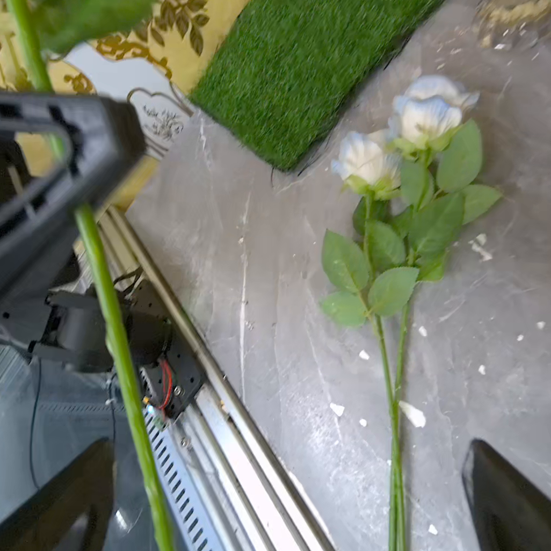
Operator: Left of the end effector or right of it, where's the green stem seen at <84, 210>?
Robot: Left.
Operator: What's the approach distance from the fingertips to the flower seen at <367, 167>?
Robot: 29.8 cm.
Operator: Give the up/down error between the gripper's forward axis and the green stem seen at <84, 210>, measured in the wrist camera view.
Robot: 5.1 cm up.
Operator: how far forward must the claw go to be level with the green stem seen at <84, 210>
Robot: 3.4 cm.
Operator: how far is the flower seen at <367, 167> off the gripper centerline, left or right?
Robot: 8.1 cm to the right.
